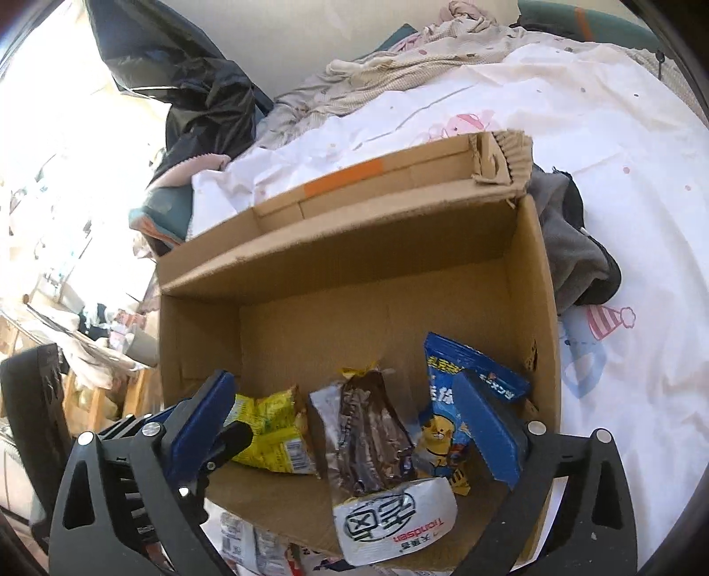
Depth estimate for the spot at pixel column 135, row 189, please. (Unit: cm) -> 209.6cm.
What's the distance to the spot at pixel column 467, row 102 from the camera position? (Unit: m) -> 0.385m.
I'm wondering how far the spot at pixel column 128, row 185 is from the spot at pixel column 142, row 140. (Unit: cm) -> 63.4cm.
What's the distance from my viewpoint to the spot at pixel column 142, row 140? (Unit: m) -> 2.111m.
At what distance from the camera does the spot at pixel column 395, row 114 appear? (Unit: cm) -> 49.8cm.
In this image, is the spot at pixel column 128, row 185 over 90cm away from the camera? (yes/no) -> Yes.
